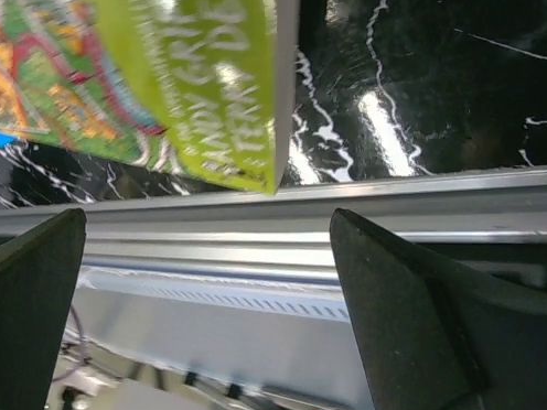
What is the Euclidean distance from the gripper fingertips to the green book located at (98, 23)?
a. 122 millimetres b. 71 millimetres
b
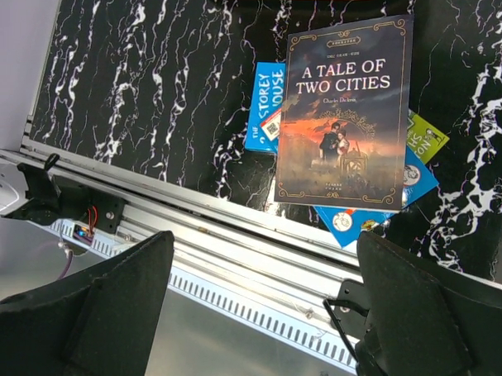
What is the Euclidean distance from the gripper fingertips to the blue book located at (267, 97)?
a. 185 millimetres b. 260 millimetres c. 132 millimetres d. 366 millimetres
d
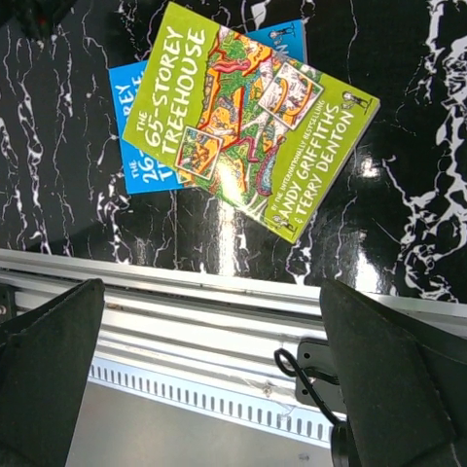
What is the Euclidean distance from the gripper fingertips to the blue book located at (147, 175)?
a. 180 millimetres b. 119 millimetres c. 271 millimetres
c
